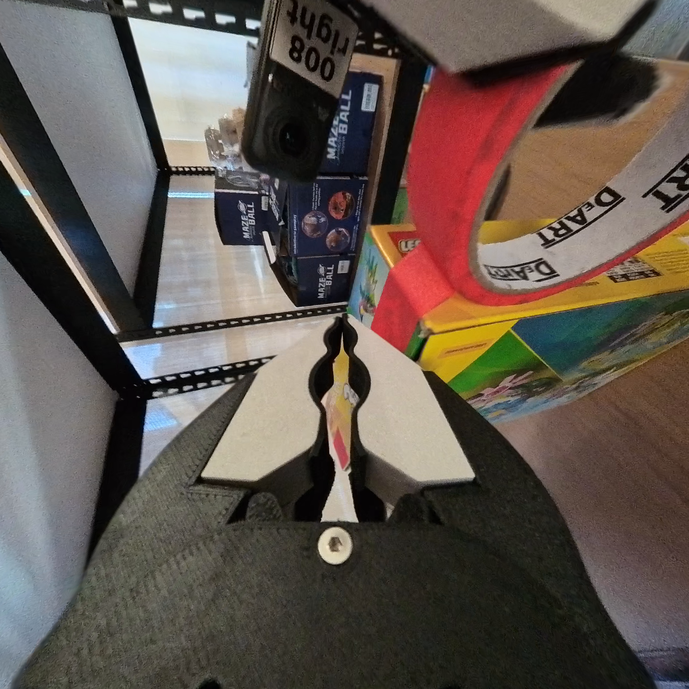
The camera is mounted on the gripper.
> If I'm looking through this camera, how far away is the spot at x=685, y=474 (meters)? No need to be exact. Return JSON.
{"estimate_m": 0.24}
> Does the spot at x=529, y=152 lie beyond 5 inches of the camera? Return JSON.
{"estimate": true}
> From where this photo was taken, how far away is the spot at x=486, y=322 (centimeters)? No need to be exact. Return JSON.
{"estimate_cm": 10}
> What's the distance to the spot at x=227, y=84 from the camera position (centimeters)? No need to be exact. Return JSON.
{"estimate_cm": 207}
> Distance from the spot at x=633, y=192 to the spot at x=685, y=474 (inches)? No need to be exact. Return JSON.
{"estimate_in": 11}
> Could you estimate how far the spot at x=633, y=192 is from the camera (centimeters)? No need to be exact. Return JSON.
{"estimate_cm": 10}
